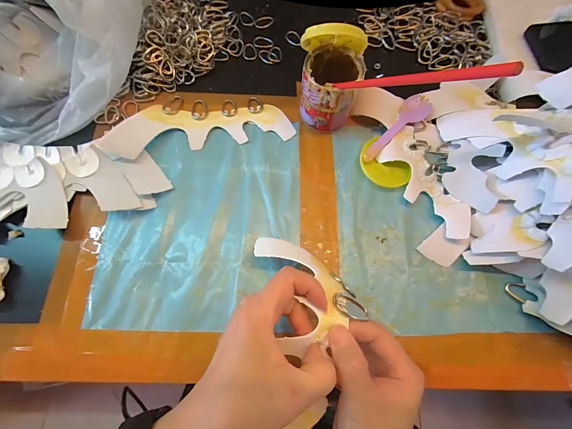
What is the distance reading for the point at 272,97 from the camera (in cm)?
35.3

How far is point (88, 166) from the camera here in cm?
30.6

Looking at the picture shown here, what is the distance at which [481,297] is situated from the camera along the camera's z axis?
276mm

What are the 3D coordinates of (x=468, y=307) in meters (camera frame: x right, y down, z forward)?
(0.185, 0.094, 0.272)

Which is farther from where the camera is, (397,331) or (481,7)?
(481,7)

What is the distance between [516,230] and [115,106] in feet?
1.563

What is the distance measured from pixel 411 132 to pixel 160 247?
12.53 inches

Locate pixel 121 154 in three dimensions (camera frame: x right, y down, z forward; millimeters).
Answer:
(-188, -69, 309)

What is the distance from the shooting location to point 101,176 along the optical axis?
1.001 feet

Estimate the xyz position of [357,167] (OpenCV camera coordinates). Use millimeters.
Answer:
(86, -57, 323)

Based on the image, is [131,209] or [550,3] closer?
[131,209]

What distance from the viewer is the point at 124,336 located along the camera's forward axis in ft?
0.855

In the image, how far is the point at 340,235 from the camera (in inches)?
11.68

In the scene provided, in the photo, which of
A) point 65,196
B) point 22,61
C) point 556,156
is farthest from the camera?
point 22,61

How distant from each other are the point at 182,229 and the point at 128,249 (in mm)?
59

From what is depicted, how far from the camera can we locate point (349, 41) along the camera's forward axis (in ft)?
0.927

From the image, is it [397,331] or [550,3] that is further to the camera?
[550,3]

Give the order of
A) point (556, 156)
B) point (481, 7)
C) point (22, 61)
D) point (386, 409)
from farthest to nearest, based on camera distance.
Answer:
point (481, 7) → point (22, 61) → point (556, 156) → point (386, 409)

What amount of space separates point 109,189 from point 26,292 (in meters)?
0.130

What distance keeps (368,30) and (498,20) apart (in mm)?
184

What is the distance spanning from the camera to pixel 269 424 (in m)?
0.152

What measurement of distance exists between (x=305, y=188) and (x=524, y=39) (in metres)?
0.365

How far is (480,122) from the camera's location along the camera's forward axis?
0.308 meters
